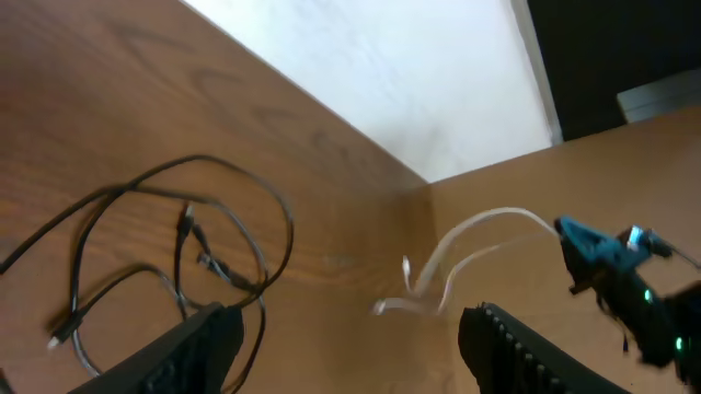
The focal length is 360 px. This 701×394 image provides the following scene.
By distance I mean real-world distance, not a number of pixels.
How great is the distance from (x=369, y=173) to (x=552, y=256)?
1.642 feet

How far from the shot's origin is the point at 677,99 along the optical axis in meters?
0.81

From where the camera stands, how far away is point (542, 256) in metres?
0.88

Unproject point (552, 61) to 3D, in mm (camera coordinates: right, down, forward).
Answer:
(416, -284, 736)

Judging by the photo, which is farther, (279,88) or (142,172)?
(279,88)

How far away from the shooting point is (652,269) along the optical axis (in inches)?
29.57

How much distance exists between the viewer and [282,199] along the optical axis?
1.769 ft

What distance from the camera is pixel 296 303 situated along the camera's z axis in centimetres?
51.0

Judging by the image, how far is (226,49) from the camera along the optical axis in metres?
0.52

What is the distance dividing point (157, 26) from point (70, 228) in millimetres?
263

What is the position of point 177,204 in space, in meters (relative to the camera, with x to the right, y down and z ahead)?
(-0.195, 0.007, 0.394)

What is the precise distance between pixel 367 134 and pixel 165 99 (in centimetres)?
48.0

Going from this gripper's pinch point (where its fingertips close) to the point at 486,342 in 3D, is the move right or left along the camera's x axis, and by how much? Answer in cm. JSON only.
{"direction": "right", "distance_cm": 3.4}

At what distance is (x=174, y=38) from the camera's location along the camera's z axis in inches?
17.46

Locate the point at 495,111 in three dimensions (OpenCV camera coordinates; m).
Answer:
(0.306, -0.186, 0.763)

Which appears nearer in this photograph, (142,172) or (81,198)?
(81,198)

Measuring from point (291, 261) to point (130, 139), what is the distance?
261mm

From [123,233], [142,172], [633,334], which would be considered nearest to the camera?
[123,233]

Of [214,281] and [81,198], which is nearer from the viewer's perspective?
[81,198]

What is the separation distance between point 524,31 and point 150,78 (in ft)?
1.79

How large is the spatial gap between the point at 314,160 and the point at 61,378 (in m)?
0.44

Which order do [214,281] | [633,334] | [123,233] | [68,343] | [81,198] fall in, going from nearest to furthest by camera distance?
1. [68,343]
2. [81,198]
3. [123,233]
4. [214,281]
5. [633,334]

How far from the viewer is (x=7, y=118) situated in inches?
11.28

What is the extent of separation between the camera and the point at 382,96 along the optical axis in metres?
0.69

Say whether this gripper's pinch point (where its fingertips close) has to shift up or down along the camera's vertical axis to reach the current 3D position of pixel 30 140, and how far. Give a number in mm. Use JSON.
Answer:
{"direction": "up", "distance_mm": 82}

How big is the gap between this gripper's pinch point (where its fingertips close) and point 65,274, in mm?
312

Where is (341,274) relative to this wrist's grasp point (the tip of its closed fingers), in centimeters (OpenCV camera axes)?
(-2.0, 9.9, 52.2)
